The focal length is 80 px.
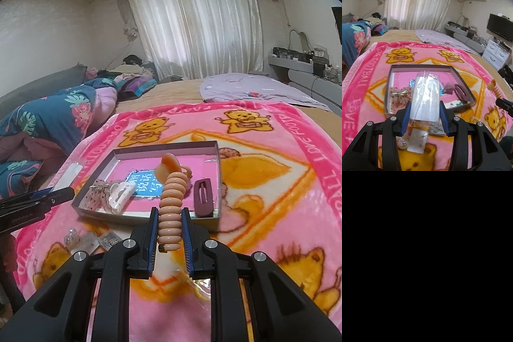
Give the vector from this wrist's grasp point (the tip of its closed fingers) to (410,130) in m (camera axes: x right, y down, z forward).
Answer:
(-0.039, 0.087, 0.055)

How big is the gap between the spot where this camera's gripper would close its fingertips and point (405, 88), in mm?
153

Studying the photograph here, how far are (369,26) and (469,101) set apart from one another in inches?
48.07

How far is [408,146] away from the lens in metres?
0.15

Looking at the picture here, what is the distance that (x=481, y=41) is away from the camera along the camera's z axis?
141.6cm

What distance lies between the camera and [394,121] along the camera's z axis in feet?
0.23

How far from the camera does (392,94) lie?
222 millimetres

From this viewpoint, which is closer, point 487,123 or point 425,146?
point 425,146

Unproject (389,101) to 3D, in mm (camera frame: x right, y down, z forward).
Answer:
(-111, 47, 214)

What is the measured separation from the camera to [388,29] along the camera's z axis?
3.707ft

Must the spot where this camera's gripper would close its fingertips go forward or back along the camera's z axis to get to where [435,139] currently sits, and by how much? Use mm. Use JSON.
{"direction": "forward", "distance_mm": 46}

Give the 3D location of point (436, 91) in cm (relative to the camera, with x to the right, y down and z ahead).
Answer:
(1.4, 0.9, 12.2)

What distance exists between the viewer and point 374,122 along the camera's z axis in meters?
0.18

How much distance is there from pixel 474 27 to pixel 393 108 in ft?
8.58

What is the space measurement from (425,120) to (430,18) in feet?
9.62

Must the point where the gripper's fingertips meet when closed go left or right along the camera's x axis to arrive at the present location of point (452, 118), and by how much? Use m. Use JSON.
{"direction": "right", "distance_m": 0.031}

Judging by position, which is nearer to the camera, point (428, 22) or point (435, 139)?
point (435, 139)

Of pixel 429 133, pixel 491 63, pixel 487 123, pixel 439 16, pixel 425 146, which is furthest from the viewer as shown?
pixel 439 16

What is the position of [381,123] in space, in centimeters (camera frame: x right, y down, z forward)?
(-4.8, 4.1, 6.9)

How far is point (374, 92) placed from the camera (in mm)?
248

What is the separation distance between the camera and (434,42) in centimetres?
74.2

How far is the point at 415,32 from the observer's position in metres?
1.09

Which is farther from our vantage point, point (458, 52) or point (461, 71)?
point (458, 52)

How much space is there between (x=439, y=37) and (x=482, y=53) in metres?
1.09

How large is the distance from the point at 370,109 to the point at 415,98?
19.4 cm

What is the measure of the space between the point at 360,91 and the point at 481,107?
50.7 cm

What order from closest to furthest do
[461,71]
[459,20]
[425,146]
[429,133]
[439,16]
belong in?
[425,146], [429,133], [461,71], [439,16], [459,20]
